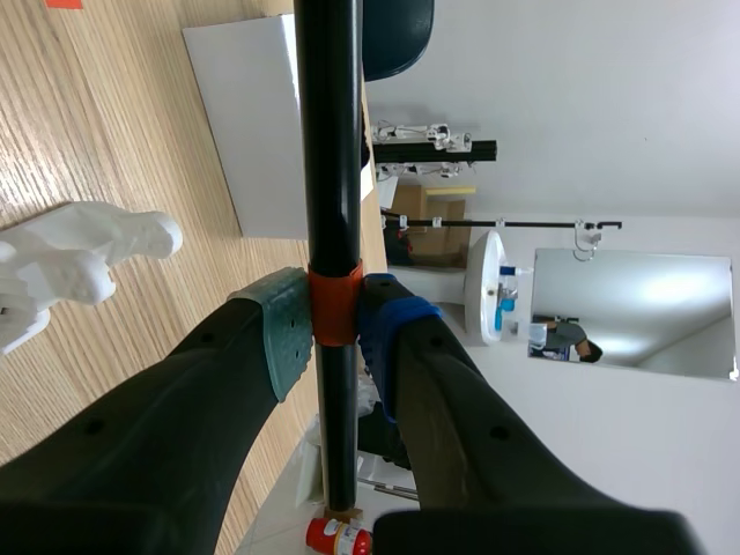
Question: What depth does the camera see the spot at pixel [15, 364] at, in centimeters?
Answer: 21.9

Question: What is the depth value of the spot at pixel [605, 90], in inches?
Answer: 63.2

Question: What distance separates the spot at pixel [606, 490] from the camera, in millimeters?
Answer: 2080

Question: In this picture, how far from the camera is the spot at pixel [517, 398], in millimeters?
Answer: 2303

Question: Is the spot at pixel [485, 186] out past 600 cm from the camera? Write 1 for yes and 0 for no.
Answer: 0

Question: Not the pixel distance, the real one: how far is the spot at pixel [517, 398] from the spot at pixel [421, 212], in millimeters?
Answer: 1081

